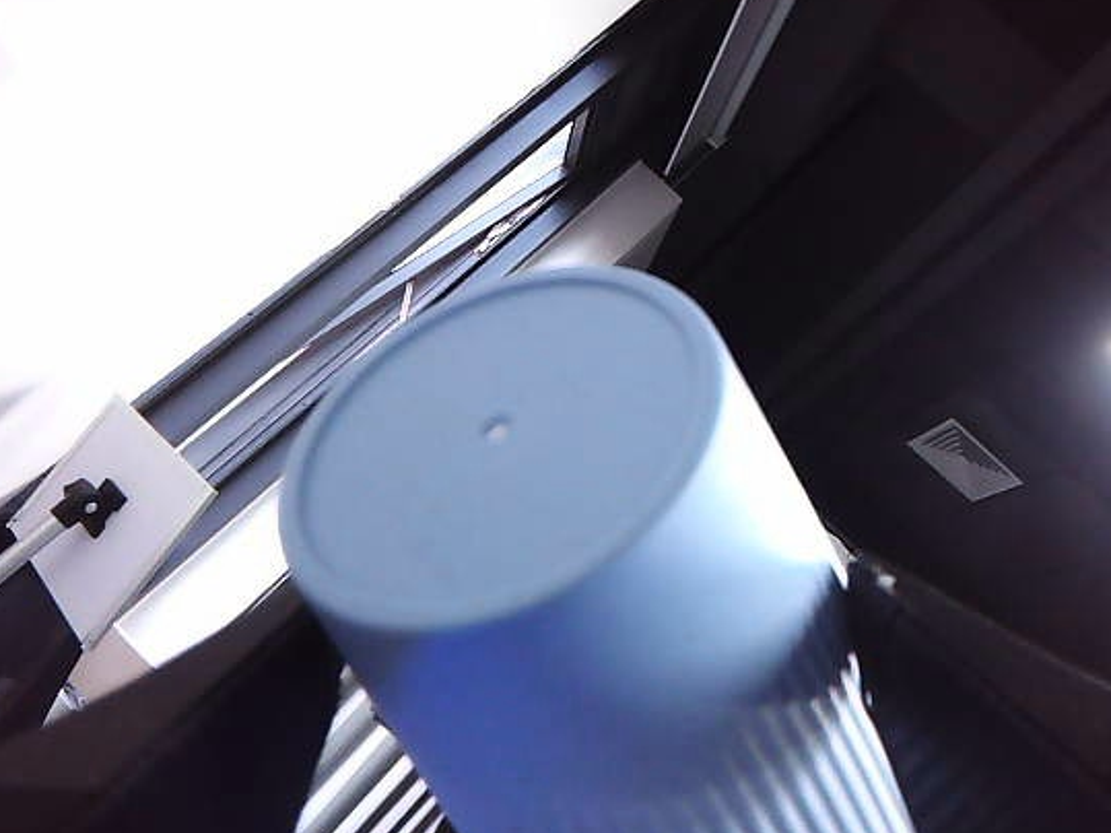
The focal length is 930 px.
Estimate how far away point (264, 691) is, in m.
0.103
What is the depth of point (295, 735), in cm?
11.2
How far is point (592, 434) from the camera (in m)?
0.105
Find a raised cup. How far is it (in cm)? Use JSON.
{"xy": [545, 586], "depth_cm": 9.3}
